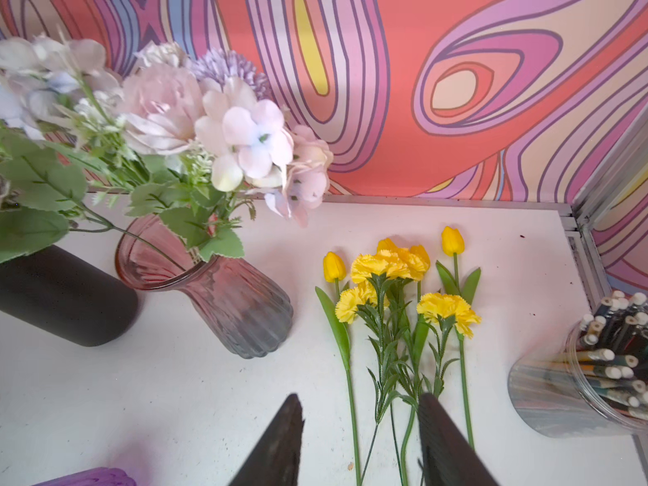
<question>To get the rose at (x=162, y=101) over to the frilly yellow flower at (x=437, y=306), would it have to go right or left in the image?</question>
<answer>right</answer>
<question>quick one: in the image, would the rose go down or up to get to the frilly yellow flower?</question>
<answer>down</answer>
<question>If the robot picked up the rose and carried it to the frilly yellow flower, would that object end up farther from the camera or closer to it than where it started?</question>
<answer>farther</answer>
